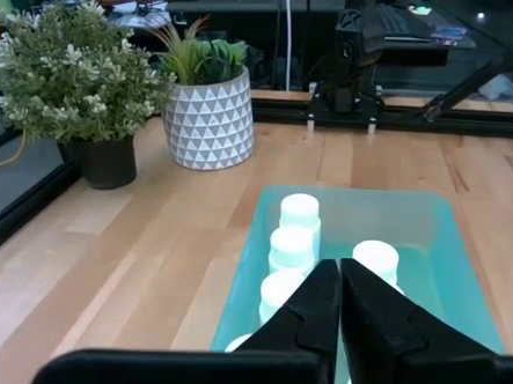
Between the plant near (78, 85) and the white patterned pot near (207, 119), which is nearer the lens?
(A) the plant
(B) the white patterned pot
(A)
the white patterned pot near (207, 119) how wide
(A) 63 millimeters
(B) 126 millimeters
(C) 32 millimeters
(B)
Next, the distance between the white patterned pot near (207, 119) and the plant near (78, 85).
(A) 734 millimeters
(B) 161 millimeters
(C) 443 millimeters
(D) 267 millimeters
(B)
